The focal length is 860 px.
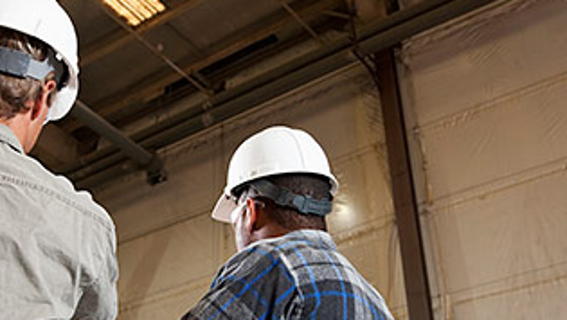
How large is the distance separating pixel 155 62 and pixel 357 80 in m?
3.50

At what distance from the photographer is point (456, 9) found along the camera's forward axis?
11.3 metres

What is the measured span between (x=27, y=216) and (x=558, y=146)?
9222 millimetres

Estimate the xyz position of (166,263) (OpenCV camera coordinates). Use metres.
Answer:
(-1.77, 1.56, 12.86)

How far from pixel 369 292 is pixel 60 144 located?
12.9 m

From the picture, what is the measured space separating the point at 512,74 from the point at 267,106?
3781mm

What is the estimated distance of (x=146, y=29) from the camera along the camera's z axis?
1279 cm

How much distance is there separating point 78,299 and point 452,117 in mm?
9729

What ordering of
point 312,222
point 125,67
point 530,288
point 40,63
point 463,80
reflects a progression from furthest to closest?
point 125,67 → point 463,80 → point 530,288 → point 312,222 → point 40,63

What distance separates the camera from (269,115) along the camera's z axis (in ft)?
43.2

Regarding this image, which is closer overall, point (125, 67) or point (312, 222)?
point (312, 222)

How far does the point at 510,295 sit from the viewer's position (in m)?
9.75

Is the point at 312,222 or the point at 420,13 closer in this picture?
the point at 312,222

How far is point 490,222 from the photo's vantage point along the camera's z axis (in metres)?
10.3

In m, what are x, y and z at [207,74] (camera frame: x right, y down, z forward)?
(-1.25, -1.40, 14.24)

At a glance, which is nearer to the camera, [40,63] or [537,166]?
[40,63]

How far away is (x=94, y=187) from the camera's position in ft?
48.1

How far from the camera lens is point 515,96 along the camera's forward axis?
10815 mm

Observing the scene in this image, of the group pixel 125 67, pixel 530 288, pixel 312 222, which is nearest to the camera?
pixel 312 222

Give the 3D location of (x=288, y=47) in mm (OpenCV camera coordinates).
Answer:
(67, -1727, 13505)

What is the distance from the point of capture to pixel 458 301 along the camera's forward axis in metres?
10.0

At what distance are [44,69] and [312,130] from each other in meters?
10.4

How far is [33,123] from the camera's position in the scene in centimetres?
209
